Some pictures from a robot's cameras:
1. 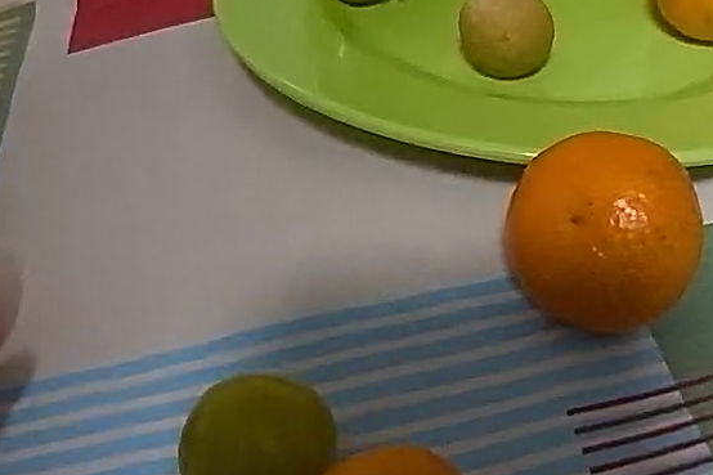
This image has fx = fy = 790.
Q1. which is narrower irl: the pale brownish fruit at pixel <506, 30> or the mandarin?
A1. The pale brownish fruit

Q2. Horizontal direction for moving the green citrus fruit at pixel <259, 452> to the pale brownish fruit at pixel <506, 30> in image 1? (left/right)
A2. Right

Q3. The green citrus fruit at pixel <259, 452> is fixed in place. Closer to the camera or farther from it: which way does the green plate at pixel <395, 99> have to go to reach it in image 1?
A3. Closer

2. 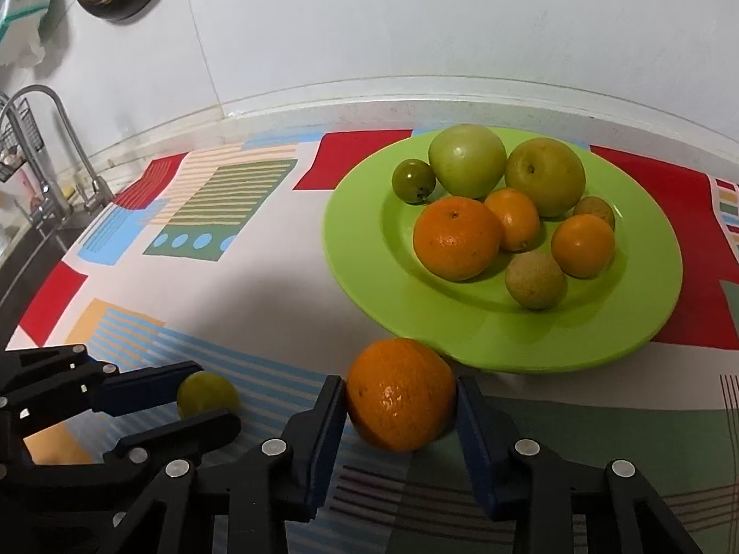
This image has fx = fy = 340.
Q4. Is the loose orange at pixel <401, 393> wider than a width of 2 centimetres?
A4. Yep

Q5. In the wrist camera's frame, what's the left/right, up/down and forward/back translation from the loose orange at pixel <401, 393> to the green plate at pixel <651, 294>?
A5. 12.5 centimetres to the right; 3.0 centimetres up; 3.3 centimetres forward

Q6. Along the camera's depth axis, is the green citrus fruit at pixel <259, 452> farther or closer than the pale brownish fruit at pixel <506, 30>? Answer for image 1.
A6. Closer

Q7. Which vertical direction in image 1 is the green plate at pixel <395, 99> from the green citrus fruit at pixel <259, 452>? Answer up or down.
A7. Up

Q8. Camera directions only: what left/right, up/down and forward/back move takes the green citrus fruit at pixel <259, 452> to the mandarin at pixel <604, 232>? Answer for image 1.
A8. 6.1 centimetres to the right; 3.9 centimetres up; 1.6 centimetres forward

